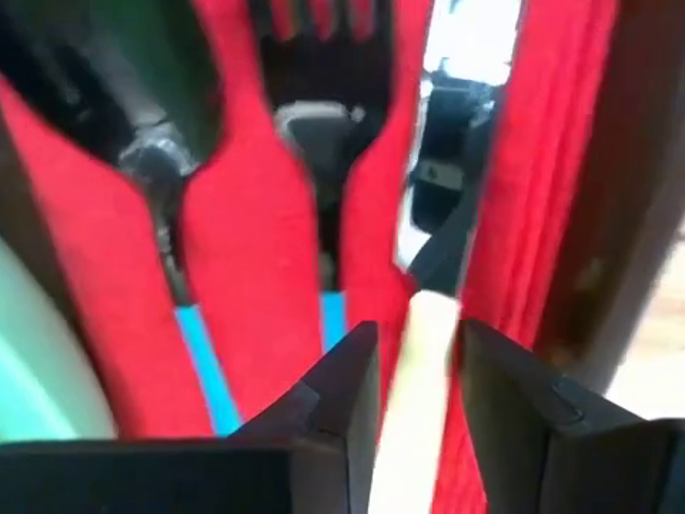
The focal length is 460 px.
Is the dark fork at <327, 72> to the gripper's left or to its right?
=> Left.
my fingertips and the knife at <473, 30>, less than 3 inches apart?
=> Yep.
